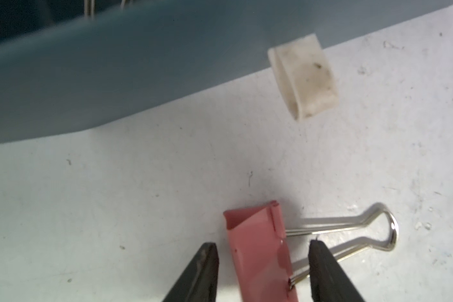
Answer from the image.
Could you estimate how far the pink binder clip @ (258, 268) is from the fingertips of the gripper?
0.7 centimetres
